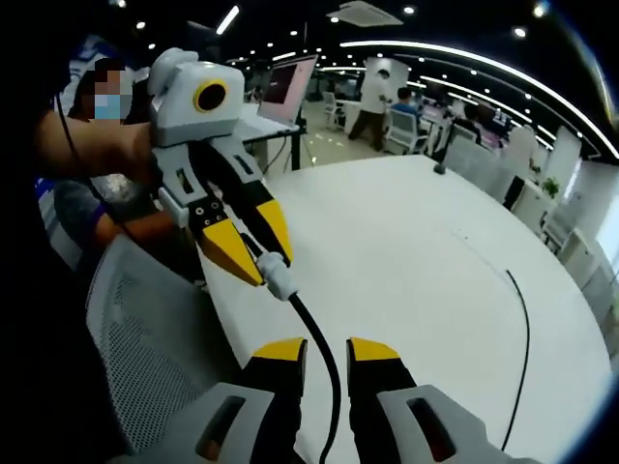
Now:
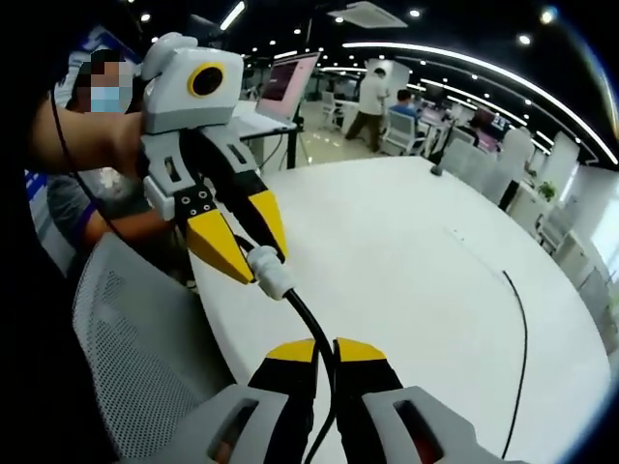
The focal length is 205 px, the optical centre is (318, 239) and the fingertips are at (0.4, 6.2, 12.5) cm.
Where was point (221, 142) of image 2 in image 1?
[228, 153]
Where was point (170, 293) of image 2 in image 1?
[180, 292]
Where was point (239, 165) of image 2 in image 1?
[246, 176]
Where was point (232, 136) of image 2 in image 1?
[237, 145]
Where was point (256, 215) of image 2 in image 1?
[264, 223]
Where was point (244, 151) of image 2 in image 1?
[249, 161]
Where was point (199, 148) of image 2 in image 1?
[208, 159]
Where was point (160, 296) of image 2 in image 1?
[170, 295]
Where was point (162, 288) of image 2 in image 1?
[173, 287]
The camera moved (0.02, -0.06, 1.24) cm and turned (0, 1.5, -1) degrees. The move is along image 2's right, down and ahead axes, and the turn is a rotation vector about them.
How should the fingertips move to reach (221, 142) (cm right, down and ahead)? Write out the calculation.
In image 1: (228, 153)
Lens distortion: too large to triangulate
Estimated depth ≈ 13.4 cm
Right of the camera ≈ -7.5 cm
Down from the camera ≈ -7.5 cm
Offset = (right, down, depth) - fingertips = (-7.5, -7.5, 13.4) - (0.4, 6.2, 12.5) = (-7.9, -13.7, 0.9) cm
If I closed now, would that point be between the fingertips? no
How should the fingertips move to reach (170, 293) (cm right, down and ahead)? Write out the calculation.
In image 1: (180, 292)
Lens distortion: too large to triangulate
Estimated depth ≈ 24.7 cm
Right of the camera ≈ -22.8 cm
Down from the camera ≈ 8.3 cm
Offset = (right, down, depth) - fingertips = (-22.8, 8.3, 24.7) - (0.4, 6.2, 12.5) = (-23.2, 2.1, 12.2) cm
If I closed now, would that point be between the fingertips? no
